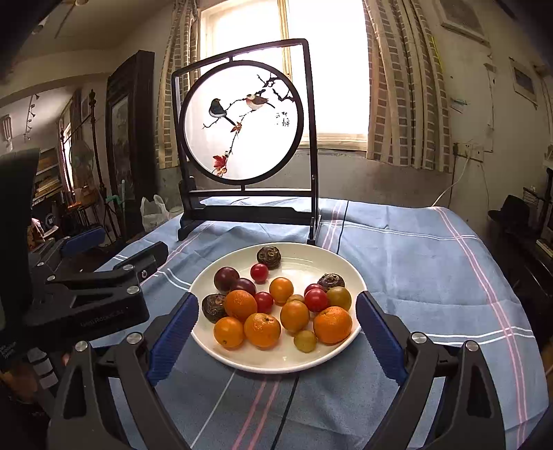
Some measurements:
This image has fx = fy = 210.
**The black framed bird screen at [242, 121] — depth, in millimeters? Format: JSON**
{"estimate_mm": 419}

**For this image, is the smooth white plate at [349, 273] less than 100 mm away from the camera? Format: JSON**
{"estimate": false}

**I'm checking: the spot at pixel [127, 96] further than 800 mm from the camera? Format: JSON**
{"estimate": true}

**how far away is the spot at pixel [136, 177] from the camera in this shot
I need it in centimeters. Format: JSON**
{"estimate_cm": 130.1}

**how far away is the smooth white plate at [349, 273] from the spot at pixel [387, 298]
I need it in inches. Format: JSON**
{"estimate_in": 2.9}

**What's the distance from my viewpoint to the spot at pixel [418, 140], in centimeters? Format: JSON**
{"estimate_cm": 70.8}

